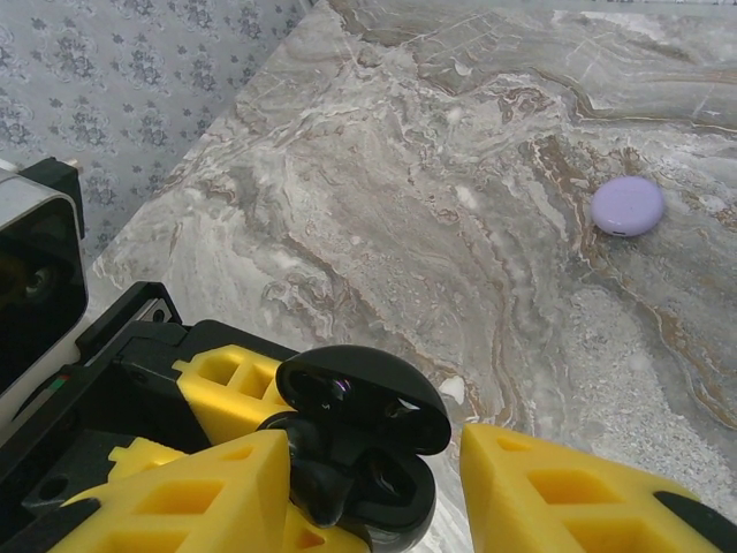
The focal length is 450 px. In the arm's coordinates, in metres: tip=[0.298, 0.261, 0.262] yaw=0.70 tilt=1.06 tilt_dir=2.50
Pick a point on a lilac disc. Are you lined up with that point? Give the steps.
Lilac disc: at (628, 206)
Where the gripper would land if it went straight down: (408, 464)
Gap right in the image ≈ 0.120 m
Gap up in the image ≈ 0.202 m
Image right, in the arm's axes = (cos(yaw), sin(yaw)) = (cos(0.70), sin(0.70)) = (0.765, 0.644)
Image up, in the arm's axes = (-sin(yaw), cos(yaw)) = (-0.644, 0.765)
Move = gap right · image right + gap up · image up = 0.120 · (0.765, 0.644) + 0.202 · (-0.644, 0.765) = (-0.038, 0.232) m
Goal = tip + move = (0.298, 0.261) + (-0.038, 0.232) = (0.260, 0.493) m
Distance to move = √((-0.038)² + 0.232²) = 0.235 m
Lined up (within 0.02 m)? 0.235 ≥ 0.02, so no
